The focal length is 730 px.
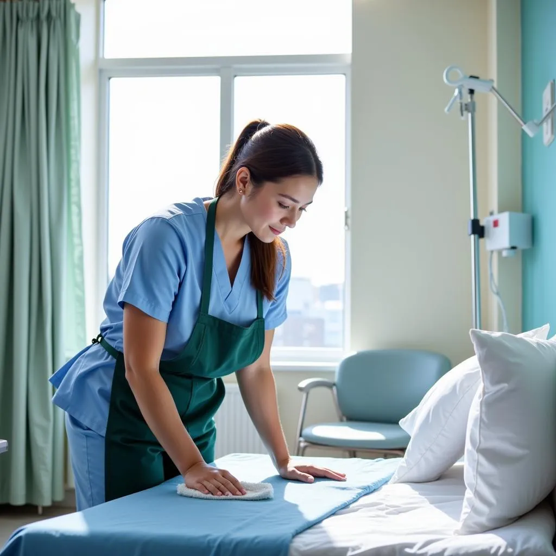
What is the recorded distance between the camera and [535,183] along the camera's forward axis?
3.09 meters

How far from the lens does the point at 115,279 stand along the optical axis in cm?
167

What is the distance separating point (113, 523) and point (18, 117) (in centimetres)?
282

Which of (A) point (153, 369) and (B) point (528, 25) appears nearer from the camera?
(A) point (153, 369)

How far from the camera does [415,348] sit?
3.69 meters

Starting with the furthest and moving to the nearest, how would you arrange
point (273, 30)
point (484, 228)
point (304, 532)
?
point (273, 30) > point (484, 228) > point (304, 532)

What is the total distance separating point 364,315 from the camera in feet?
12.2

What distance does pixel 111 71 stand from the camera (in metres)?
4.10

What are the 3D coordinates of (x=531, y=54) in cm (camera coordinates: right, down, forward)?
(111, -98, 318)

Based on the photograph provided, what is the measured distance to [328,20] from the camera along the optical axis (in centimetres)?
398

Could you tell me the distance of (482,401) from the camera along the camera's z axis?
4.56ft

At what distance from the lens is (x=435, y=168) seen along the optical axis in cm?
372

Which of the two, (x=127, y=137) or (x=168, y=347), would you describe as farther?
(x=127, y=137)

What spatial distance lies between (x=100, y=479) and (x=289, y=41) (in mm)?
3003

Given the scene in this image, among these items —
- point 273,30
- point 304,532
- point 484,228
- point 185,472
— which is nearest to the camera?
point 304,532

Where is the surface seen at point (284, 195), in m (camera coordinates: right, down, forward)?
(0.02, -0.19, 1.64)

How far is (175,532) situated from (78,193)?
276 centimetres

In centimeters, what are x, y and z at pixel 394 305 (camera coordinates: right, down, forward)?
(59, 14, 371)

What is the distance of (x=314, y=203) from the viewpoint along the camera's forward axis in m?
4.01

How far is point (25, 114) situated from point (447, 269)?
2.27 metres

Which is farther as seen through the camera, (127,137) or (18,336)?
(127,137)

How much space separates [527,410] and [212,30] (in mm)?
3275

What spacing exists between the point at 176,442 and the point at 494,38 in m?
2.77
